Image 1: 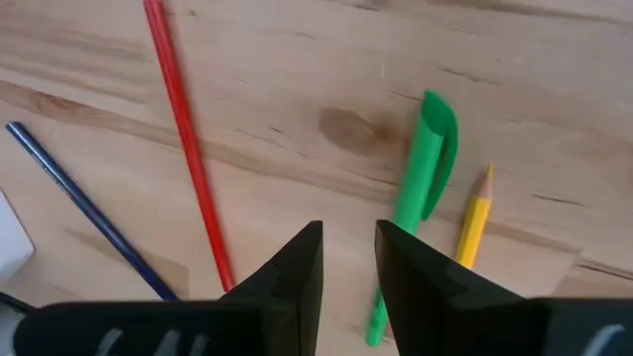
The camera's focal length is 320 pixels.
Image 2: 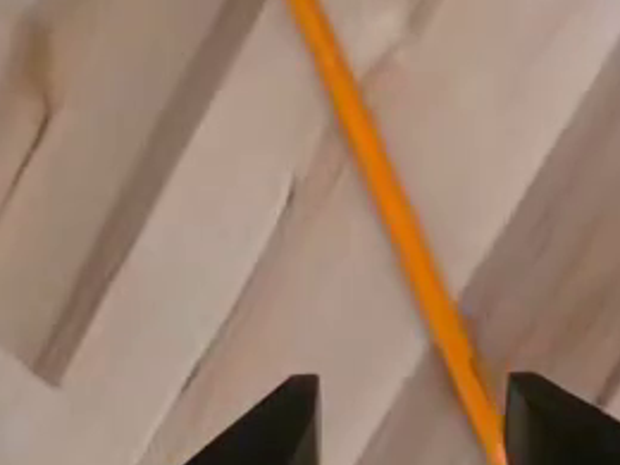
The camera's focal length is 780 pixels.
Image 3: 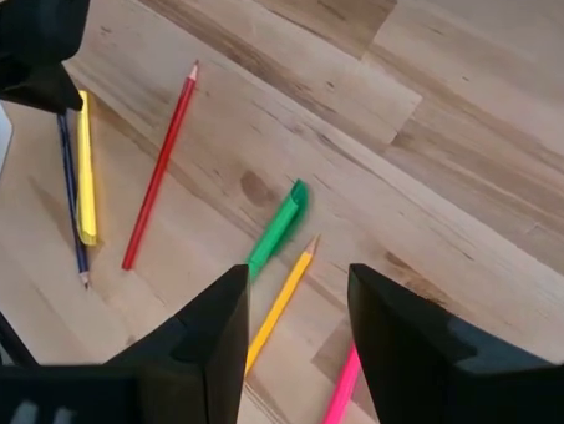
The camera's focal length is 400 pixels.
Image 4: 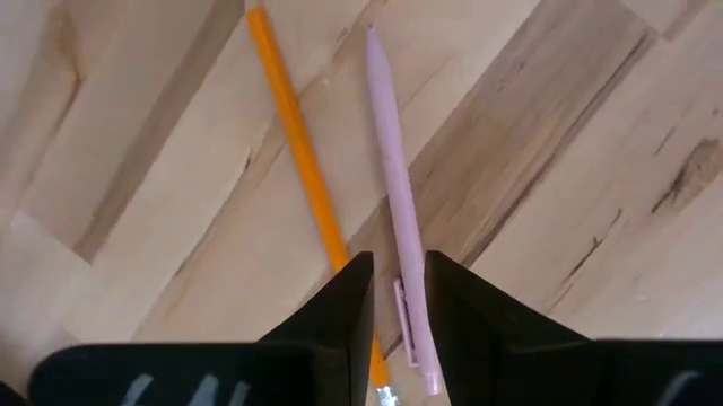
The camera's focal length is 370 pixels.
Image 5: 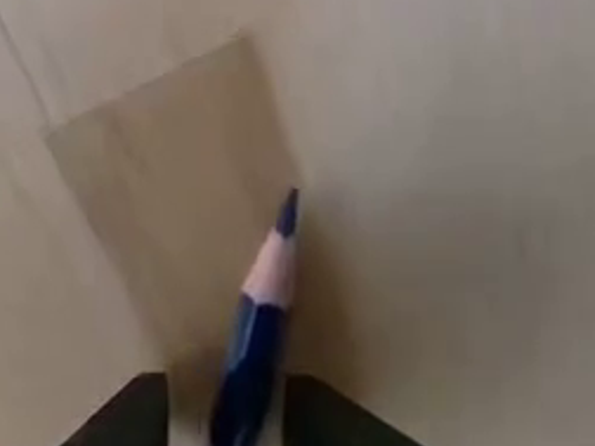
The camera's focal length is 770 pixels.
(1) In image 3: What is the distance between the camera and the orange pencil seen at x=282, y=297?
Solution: ~26.9 centimetres
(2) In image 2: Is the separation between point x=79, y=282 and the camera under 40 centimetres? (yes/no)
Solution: yes
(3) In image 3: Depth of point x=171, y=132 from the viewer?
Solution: ~31.2 centimetres
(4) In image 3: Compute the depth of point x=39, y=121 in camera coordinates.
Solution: ~37.2 centimetres
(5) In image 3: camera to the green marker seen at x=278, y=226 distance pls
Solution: ~26.7 centimetres
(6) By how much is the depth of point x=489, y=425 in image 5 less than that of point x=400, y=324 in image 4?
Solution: 4.0 centimetres
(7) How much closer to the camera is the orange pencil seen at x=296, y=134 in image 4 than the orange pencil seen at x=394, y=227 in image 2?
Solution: 5.3 centimetres
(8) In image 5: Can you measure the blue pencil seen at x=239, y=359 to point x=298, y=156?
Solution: ~2.9 centimetres
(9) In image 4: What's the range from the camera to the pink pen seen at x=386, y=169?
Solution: ~14.5 centimetres
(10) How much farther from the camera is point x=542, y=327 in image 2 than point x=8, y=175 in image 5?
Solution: 9.0 centimetres
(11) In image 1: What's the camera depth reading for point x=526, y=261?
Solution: ~13.6 centimetres
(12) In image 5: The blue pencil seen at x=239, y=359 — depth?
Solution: ~10.6 centimetres
